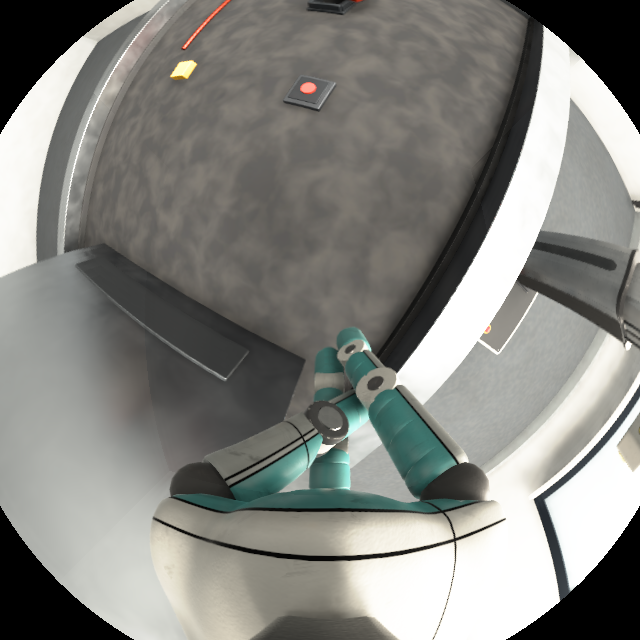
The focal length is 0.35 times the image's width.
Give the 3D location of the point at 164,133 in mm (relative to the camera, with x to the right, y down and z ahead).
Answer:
(-277, -332, 226)

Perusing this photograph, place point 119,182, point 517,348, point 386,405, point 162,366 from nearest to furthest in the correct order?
point 386,405 → point 162,366 → point 119,182 → point 517,348

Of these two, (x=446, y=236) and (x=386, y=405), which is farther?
(x=446, y=236)

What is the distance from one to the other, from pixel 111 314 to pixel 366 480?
8.276ft

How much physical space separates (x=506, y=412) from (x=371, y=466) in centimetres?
135.4

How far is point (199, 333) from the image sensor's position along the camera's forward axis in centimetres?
27.5

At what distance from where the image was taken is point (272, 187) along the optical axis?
0.847 feet

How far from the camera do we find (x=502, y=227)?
6.79 inches

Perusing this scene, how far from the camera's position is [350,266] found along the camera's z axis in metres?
0.29

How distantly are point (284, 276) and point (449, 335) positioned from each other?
22.8 centimetres

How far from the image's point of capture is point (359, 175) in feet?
0.78

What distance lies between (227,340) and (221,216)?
0.18m

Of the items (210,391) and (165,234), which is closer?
(210,391)

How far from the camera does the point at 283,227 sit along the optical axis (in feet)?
0.91

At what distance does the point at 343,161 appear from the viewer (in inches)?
9.19

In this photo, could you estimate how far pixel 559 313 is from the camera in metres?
0.97

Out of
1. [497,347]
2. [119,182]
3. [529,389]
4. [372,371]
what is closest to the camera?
[372,371]

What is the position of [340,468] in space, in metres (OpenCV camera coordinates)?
(0.009, 0.067, 0.085)

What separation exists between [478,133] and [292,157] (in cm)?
27.2

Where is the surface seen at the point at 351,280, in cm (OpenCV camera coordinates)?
(4.2, -5.3, 29.4)

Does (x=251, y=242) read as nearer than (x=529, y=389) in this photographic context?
Yes

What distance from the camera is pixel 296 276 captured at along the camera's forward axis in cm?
30.3

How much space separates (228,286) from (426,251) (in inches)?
11.47
